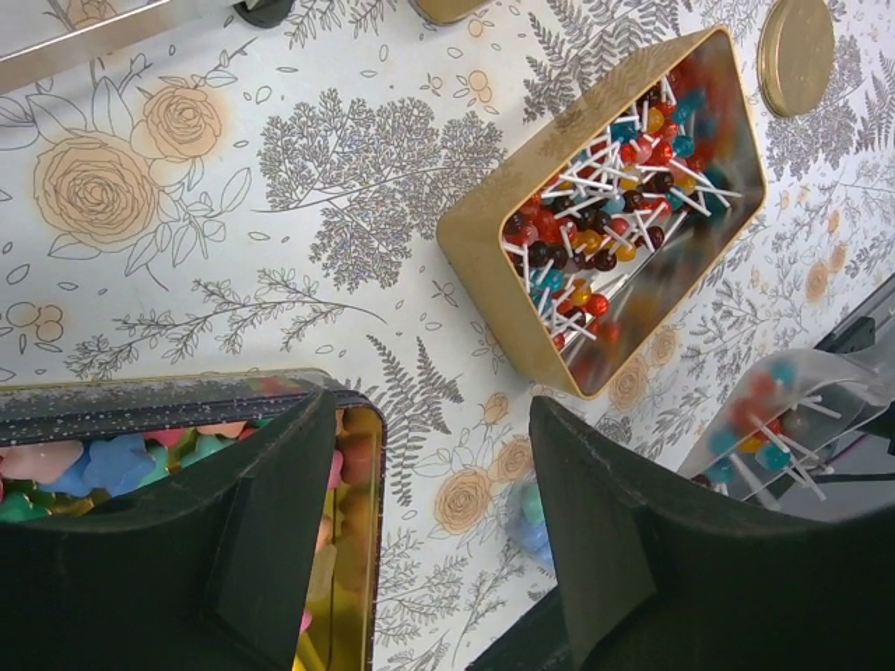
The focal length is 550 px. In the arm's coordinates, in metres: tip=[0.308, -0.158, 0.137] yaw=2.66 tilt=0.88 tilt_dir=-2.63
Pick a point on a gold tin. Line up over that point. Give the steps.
Gold tin: at (470, 227)
Going straight down, the gripper lands at: (290, 340)
Error right in the picture ≈ 0.076 m
Error up in the picture ≈ 0.050 m
Picture right, in the arm's axes = (cos(yaw), sin(yaw)) = (cos(2.66), sin(2.66)) = (-0.886, 0.463)
Picture up, in the arm's axes = (-sin(yaw), cos(yaw)) = (-0.463, -0.886)
Move = error right * picture right + error up * picture up = 0.076 * (-0.886, 0.463) + 0.050 * (-0.463, -0.886) = (-0.090, -0.009) m
Target = tip + move = (0.308, -0.158) + (-0.090, -0.009) = (0.218, -0.167) m
Distance to move = sqrt((-0.090)^2 + (-0.009)^2) = 0.090 m
Lined up already (within 0.02 m)? 0.090 >= 0.02, so no
